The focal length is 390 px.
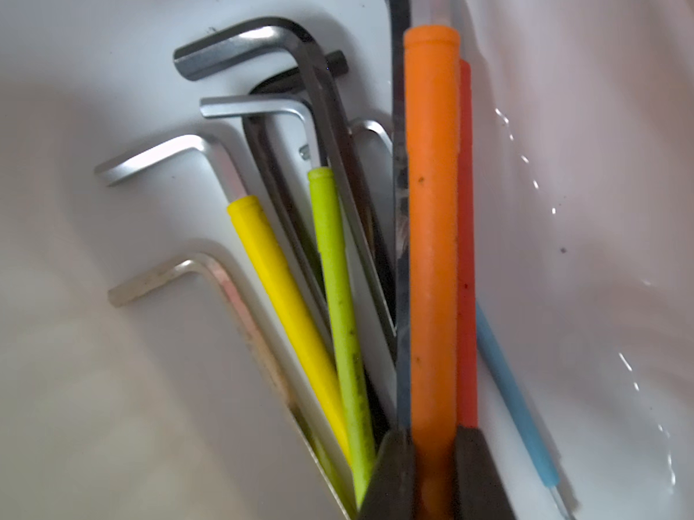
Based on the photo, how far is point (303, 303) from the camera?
0.415 ft

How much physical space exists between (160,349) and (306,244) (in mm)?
54

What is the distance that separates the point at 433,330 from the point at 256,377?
7.7 cm

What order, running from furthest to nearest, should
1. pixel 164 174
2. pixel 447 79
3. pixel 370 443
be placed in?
pixel 164 174, pixel 370 443, pixel 447 79

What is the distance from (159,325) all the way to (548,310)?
127 millimetres

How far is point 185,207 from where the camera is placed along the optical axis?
137 mm

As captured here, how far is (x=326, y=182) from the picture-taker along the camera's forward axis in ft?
0.378

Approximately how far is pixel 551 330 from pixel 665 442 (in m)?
0.058

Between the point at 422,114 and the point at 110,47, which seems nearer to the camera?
the point at 422,114

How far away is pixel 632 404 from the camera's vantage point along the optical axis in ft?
0.408

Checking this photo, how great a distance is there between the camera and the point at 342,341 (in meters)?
0.114

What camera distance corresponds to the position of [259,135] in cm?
12.6

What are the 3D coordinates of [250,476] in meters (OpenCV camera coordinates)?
(-0.029, 0.064, 0.137)

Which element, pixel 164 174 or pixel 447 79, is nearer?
pixel 447 79

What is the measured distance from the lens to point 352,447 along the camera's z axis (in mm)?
115

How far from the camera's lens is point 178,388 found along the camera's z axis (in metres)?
0.137

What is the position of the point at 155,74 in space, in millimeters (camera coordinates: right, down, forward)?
(-56, -53, 131)
